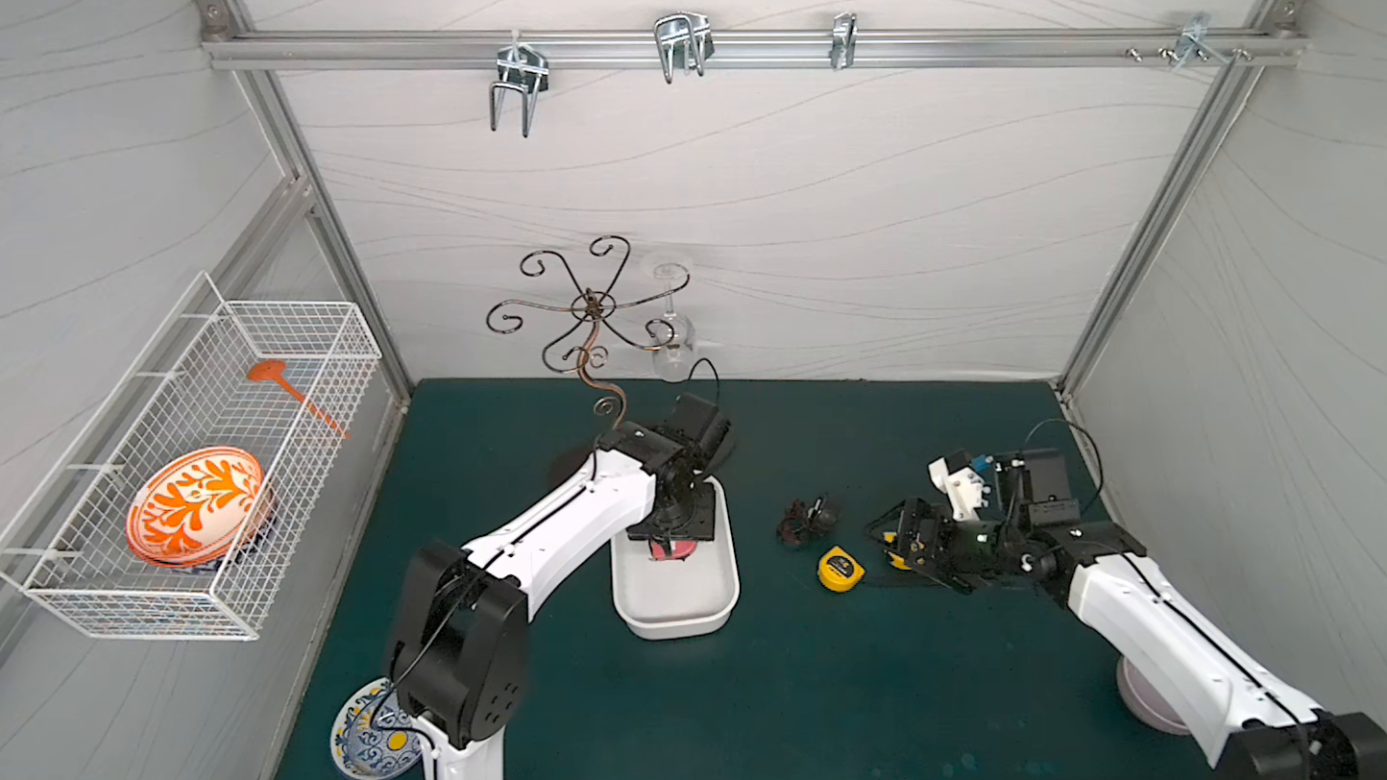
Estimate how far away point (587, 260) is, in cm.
92.7
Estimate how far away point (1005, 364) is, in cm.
124.3
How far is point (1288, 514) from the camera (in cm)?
80.7
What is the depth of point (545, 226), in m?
1.034
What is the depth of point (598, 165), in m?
0.957
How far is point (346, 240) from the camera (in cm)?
102.4
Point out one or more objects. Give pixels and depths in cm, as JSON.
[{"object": "double prong metal hook", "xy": [522, 65], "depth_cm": 79.5}, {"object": "copper wire glass stand", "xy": [596, 310], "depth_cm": 88.3}, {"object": "wine glass", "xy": [674, 342], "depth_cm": 97.1}, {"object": "orange white patterned plate", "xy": [185, 501], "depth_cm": 64.5}, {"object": "right metal hook", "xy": [1196, 24], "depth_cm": 78.0}, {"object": "orange spatula", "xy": [271, 370], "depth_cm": 79.3}]
